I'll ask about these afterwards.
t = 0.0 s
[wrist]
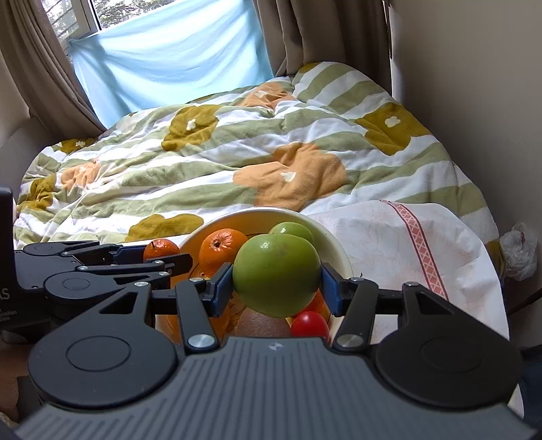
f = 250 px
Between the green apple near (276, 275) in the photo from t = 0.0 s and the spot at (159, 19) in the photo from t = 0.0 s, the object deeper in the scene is the spot at (159, 19) in the photo from t = 0.0 s.
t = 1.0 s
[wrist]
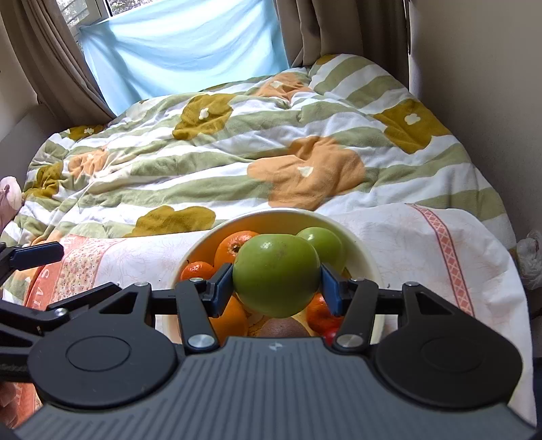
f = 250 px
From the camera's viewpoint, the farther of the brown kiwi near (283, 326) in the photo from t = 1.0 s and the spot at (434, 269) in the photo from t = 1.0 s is the spot at (434, 269) in the photo from t = 1.0 s.
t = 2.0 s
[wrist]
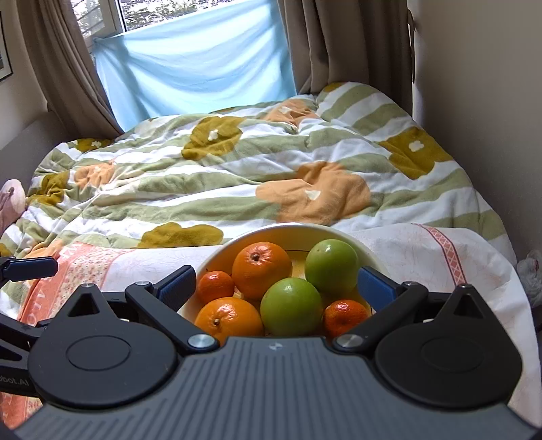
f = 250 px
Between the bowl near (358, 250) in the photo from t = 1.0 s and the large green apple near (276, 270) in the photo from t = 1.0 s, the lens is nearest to the large green apple.
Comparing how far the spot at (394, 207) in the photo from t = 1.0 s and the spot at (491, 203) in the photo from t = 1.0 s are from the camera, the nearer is the spot at (394, 207) in the photo from t = 1.0 s.
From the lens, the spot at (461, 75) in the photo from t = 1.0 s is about 0.637 metres away.
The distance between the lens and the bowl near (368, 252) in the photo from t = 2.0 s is 0.232 metres.
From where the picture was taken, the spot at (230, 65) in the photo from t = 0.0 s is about 1.233 metres away.
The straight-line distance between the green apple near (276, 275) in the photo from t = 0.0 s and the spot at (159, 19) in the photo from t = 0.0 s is 1.504 metres.
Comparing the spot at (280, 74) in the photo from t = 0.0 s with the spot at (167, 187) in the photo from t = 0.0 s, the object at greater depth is the spot at (280, 74) in the photo from t = 0.0 s.
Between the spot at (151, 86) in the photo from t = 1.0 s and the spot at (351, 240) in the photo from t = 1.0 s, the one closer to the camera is the spot at (351, 240) in the photo from t = 1.0 s.
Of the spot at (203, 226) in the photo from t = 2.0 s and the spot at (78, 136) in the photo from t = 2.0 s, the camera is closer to the spot at (203, 226) in the photo from t = 2.0 s.
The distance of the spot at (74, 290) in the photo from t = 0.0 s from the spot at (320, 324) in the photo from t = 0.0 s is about 0.174 metres.
